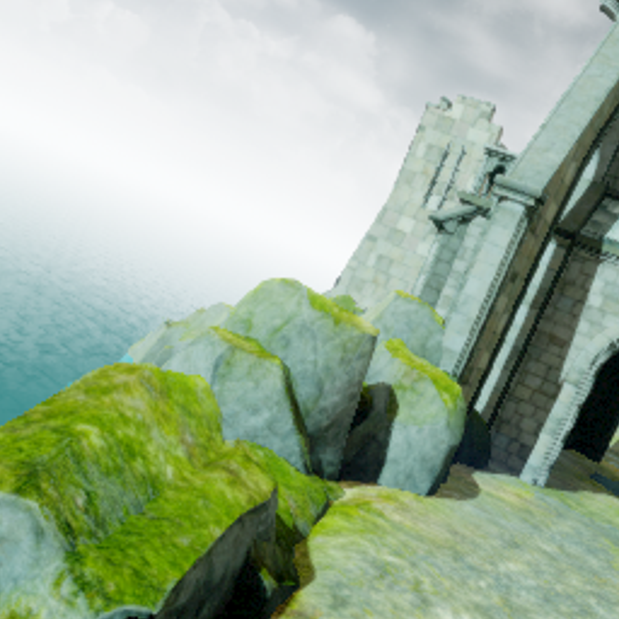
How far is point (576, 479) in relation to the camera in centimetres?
2185

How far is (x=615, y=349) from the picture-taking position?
58.8 feet

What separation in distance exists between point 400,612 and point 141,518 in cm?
351

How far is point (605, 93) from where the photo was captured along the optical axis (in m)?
16.1

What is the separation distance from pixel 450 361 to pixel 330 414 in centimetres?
439

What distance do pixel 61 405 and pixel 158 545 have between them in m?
1.55

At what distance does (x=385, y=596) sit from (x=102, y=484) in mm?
3973

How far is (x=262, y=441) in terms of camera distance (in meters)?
10.7

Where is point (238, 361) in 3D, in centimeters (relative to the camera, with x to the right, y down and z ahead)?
(-97, 77, 1073)

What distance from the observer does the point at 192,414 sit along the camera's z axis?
7628 mm

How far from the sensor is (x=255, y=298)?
40.3ft

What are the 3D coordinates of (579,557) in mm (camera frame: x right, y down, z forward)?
(4846, 4462, 13184)

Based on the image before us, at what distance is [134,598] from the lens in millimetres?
5090

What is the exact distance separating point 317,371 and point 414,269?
3492 centimetres

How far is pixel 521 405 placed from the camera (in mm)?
18694

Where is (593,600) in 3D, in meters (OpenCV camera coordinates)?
(4.30, 4.41, 11.01)

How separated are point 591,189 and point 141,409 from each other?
15.0m

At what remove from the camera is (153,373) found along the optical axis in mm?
7391
